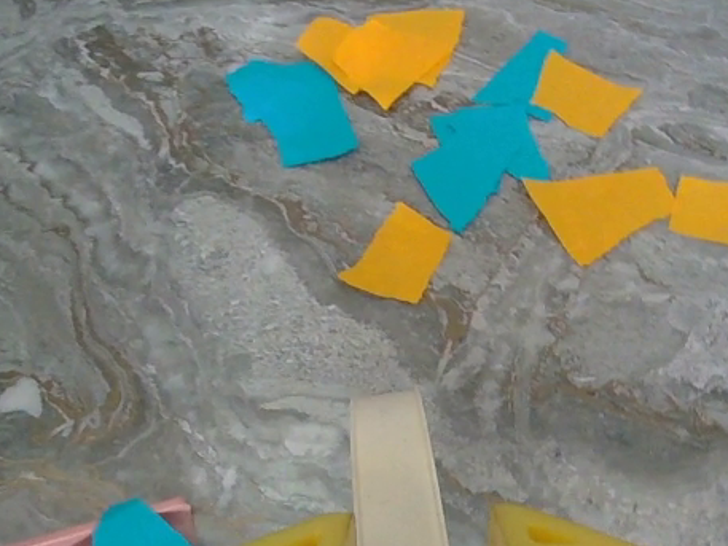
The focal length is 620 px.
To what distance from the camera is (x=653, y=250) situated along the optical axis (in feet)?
0.998

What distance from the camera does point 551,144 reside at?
1.128ft

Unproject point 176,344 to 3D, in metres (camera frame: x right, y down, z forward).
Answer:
(-0.087, 0.034, 0.297)

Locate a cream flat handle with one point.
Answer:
(394, 448)

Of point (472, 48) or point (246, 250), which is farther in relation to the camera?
point (472, 48)

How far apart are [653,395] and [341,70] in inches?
9.87

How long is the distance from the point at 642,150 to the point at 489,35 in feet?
0.403

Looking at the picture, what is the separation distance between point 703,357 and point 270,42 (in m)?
0.309

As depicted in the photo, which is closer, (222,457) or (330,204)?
(222,457)

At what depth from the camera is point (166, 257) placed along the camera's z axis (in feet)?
1.058

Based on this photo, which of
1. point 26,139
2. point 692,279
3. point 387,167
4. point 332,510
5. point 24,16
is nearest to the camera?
point 332,510

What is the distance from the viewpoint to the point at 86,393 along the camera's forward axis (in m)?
0.288

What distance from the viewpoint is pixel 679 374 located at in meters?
0.270

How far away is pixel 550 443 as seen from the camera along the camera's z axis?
25.9cm

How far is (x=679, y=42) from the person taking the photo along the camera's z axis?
1.243 ft

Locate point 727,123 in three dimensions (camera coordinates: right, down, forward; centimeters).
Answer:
(20.8, -8.6, 34.4)

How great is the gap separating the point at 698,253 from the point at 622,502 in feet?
0.441

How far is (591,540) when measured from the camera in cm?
7.4
